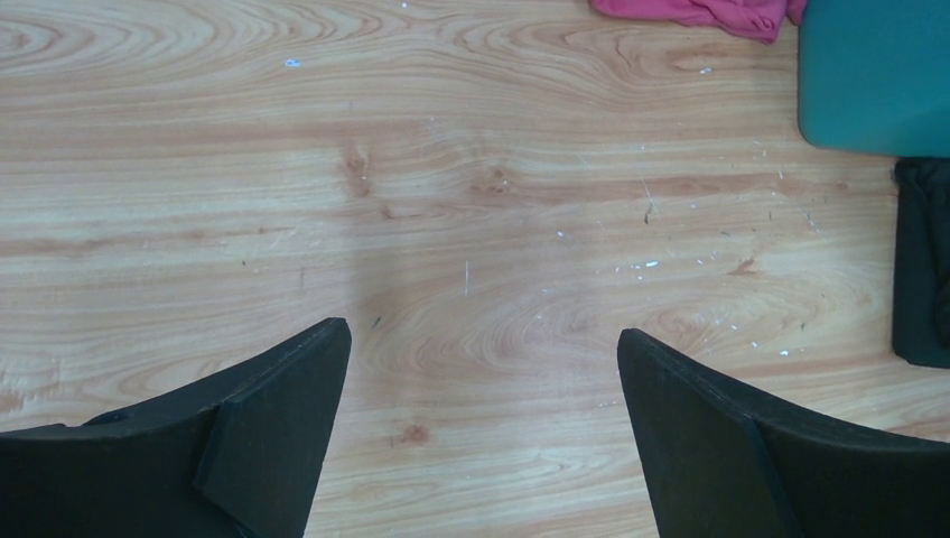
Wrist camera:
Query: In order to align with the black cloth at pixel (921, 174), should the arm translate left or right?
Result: Should be right.
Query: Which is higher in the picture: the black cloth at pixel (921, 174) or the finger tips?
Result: The black cloth at pixel (921, 174) is higher in the picture.
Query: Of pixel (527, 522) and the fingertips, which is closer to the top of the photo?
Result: The fingertips are closer to the top edge than pixel (527, 522).
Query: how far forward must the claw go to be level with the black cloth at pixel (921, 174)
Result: I'd say 22.2 cm.
